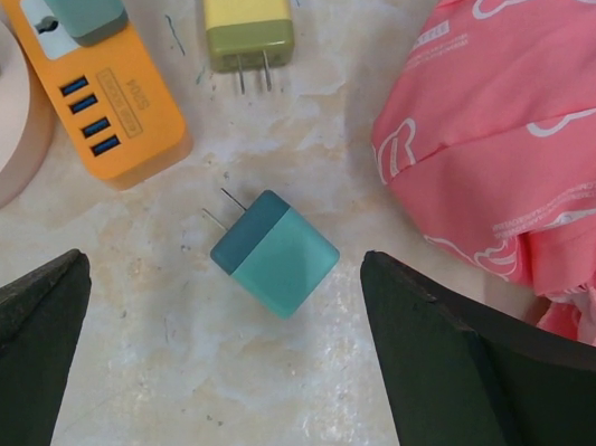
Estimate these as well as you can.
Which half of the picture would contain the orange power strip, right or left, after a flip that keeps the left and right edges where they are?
left
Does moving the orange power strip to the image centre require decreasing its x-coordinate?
no
